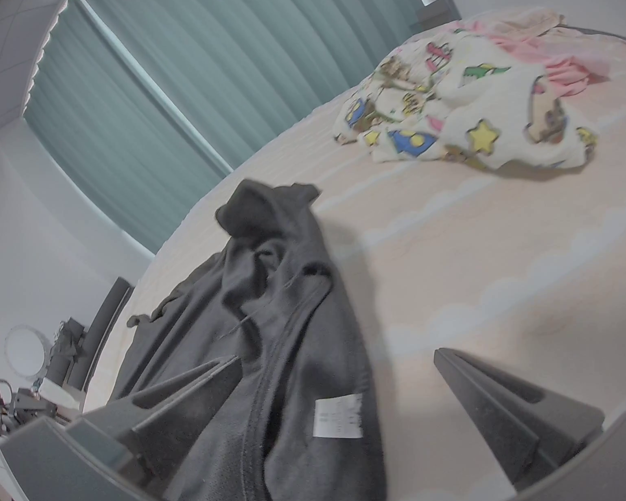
The spot at (401, 225) sits 14 cm from the camera.
The spot at (244, 306) sits 18 cm from the camera.
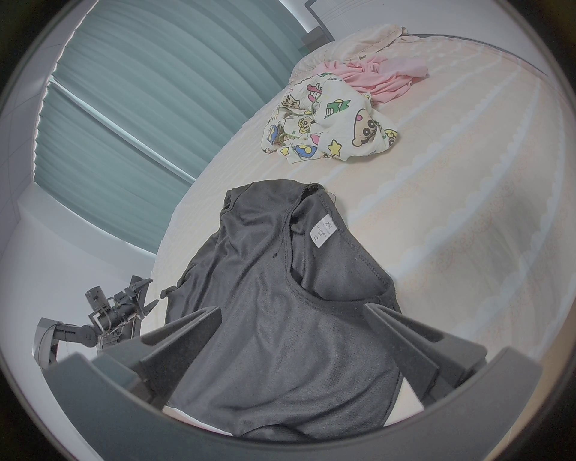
The spot at (207, 106) sits 105 cm from the camera.
The spot at (262, 249) sits 22 cm from the camera.
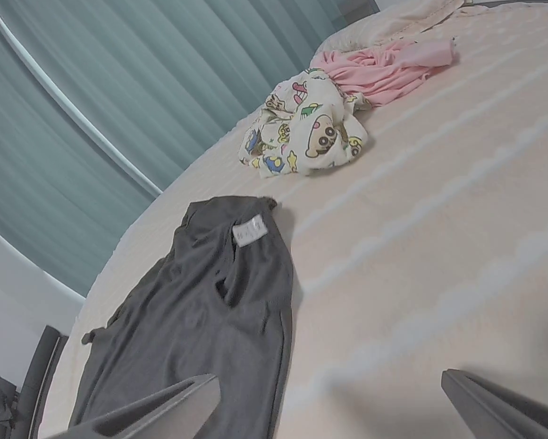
The spot at (322, 296) sits 17 cm from the camera.
The spot at (105, 298) sits 73 cm from the camera.
